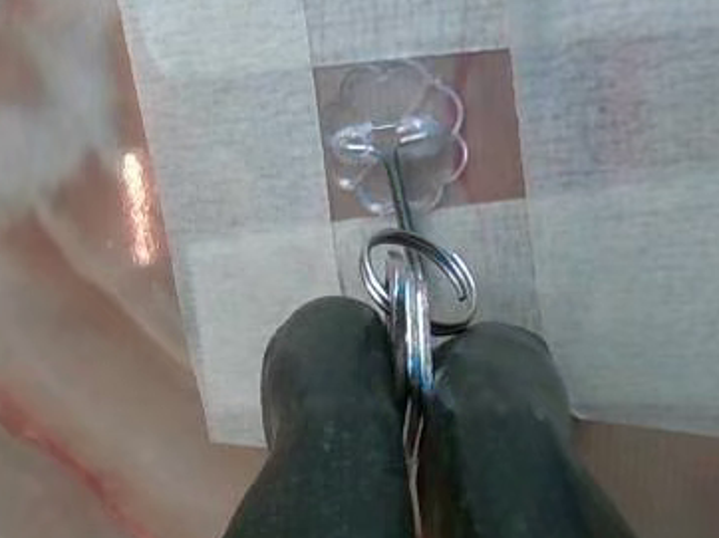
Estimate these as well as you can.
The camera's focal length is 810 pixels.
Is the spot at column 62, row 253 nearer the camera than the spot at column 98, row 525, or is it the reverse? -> the spot at column 62, row 253
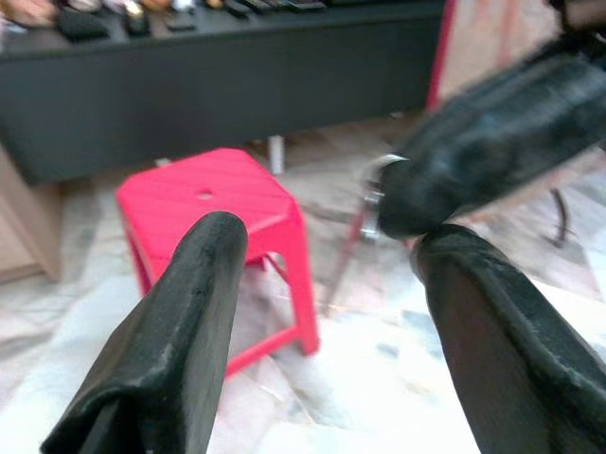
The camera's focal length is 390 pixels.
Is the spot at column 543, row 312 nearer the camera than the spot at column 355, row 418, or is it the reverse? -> the spot at column 543, row 312
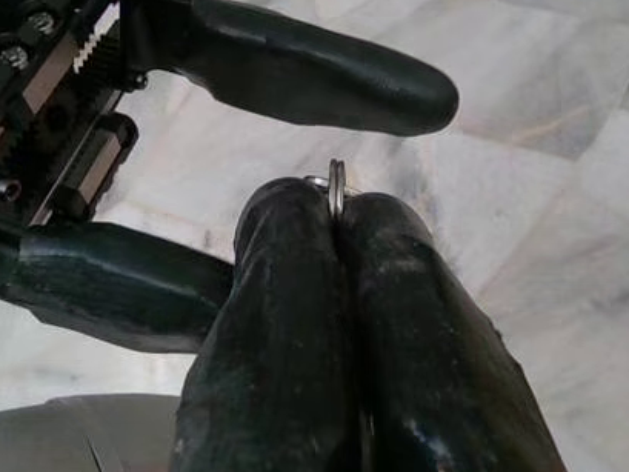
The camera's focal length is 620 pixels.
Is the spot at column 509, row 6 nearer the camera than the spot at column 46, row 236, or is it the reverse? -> the spot at column 46, row 236
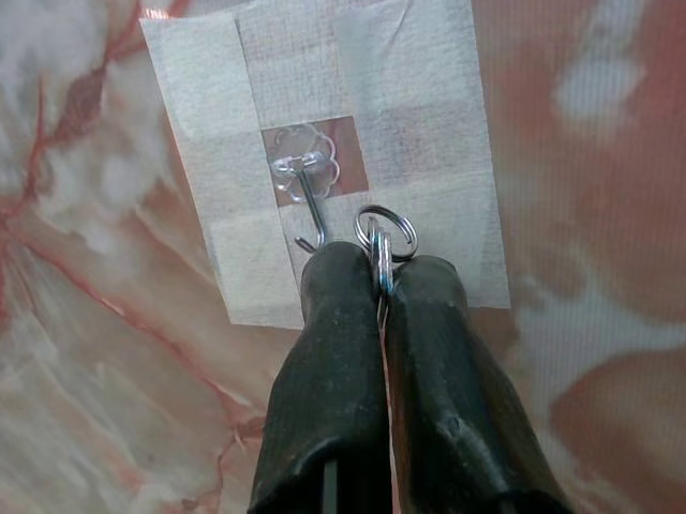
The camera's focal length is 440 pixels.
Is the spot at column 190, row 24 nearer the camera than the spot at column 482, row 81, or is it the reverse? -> the spot at column 482, row 81
